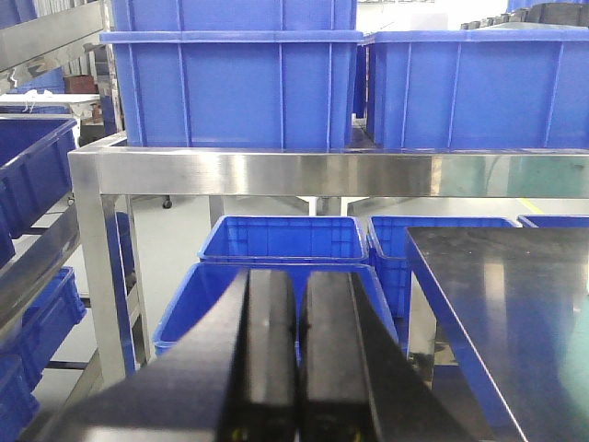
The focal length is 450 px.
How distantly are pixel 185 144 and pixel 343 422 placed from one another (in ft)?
1.994

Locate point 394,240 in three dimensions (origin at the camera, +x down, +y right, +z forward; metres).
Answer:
(0.112, 0.309, 1.276)

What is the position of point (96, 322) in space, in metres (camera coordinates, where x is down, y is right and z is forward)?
(0.182, -0.281, 0.687)

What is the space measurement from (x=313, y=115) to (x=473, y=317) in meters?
0.335

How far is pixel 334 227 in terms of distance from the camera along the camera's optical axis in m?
1.367

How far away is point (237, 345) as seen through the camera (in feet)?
0.276

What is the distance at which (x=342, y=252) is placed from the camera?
137.8cm

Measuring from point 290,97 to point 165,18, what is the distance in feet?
0.628

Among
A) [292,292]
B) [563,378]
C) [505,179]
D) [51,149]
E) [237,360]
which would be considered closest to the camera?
[237,360]

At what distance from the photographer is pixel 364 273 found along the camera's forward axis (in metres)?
1.021

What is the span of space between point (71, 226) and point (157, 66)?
0.678 metres

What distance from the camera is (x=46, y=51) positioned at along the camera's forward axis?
2.834ft

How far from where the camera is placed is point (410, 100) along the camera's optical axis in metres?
0.634

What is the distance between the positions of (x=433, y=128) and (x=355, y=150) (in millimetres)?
120

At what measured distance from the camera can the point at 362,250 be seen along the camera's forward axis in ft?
3.811

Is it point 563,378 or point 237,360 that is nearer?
point 237,360

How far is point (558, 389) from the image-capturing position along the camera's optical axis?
326mm

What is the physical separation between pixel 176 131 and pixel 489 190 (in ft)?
1.414

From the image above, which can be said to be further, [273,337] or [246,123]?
[246,123]

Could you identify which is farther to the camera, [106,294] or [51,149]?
[51,149]

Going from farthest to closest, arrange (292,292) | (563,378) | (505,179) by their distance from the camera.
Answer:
1. (505,179)
2. (563,378)
3. (292,292)

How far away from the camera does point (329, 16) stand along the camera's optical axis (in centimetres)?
59.0

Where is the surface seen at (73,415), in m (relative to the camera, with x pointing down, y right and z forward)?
(0.029, -0.028, 0.061)
